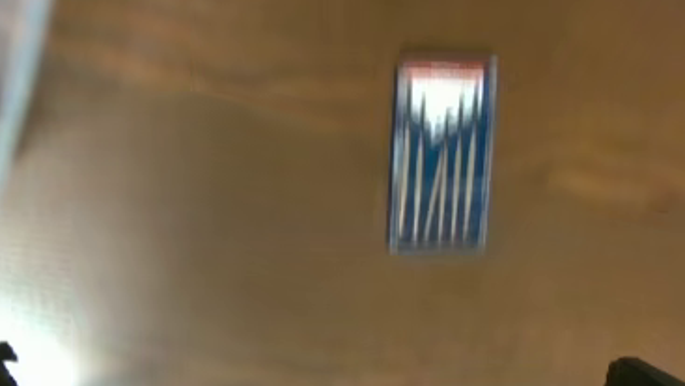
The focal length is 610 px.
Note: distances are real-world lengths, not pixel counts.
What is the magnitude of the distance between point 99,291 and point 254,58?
17.8cm

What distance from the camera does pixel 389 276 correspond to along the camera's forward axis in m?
0.435

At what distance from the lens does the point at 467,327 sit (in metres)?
0.460

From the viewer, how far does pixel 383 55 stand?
0.408m

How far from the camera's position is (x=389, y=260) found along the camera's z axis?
432mm

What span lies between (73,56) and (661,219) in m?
0.452

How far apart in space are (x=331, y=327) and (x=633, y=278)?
253 millimetres

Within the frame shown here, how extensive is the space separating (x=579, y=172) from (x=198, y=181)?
0.932 feet

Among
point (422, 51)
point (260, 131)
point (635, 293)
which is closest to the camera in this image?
point (260, 131)

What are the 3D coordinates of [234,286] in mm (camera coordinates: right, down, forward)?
(-73, 62, 401)

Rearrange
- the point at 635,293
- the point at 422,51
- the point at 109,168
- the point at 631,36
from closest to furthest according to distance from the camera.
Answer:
the point at 109,168 < the point at 422,51 < the point at 631,36 < the point at 635,293

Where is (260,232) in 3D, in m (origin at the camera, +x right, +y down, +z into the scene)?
(-0.055, 0.026, 0.401)

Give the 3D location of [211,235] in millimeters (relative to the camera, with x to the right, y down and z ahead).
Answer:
(-86, 28, 392)

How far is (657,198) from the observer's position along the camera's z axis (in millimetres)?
495

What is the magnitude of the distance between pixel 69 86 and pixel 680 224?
471 millimetres

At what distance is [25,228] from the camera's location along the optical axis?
1.168 feet

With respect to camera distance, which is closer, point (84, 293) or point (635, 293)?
point (84, 293)

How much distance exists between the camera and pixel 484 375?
471 millimetres

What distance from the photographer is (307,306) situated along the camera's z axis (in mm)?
419

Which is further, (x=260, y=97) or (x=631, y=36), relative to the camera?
(x=631, y=36)

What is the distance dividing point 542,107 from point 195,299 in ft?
0.925

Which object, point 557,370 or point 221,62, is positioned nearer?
point 221,62

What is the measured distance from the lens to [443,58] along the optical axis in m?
0.420
